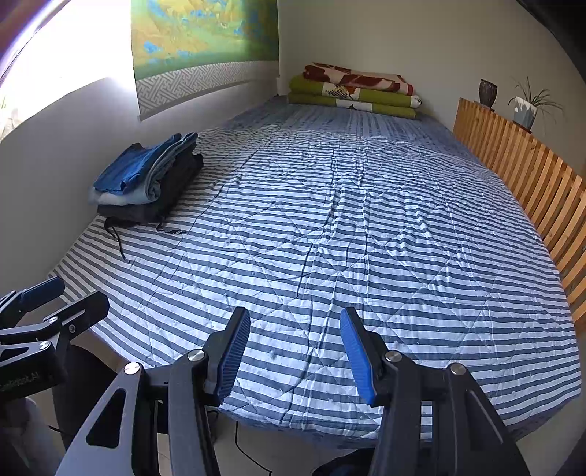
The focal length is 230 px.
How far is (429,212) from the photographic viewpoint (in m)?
0.441

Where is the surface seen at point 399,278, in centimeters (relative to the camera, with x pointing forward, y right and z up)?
(33.0, 16.8, -4.1)

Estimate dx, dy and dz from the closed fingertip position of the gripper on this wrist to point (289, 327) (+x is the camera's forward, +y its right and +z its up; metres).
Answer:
(0.156, -0.008, -0.062)

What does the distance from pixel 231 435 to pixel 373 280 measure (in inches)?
23.71

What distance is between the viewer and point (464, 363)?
0.723 feet

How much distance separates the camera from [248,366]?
0.815ft

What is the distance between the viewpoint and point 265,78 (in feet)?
4.324

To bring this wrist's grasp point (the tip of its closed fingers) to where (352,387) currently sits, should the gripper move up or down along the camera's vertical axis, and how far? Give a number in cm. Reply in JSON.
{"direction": "down", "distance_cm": 12.2}

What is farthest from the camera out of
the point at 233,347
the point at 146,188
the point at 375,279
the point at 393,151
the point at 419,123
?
the point at 419,123

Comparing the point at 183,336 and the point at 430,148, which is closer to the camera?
the point at 183,336

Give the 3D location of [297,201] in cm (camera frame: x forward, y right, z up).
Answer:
(47.5, 0.8, 11.0)

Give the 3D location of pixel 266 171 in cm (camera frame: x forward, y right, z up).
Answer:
(58.1, -7.6, 22.2)

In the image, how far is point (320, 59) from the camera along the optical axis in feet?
4.394

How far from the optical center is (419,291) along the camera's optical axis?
1.019 feet

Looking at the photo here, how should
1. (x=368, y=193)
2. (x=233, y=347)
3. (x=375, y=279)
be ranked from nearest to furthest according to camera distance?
(x=233, y=347)
(x=375, y=279)
(x=368, y=193)

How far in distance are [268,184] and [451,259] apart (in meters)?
0.438

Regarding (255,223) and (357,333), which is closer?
(357,333)

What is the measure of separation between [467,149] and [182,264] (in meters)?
1.397

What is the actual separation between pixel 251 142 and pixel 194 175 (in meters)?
0.299

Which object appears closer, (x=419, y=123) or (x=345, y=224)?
(x=345, y=224)

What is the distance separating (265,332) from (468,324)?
0.309 m

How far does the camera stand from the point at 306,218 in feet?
1.436

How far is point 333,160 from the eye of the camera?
0.613 metres

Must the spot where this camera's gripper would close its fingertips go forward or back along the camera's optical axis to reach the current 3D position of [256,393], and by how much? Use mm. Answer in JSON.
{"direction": "forward", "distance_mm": 94}

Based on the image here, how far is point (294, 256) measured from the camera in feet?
1.215

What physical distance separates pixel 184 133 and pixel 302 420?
1.046 m

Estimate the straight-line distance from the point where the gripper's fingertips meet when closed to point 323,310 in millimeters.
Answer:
178
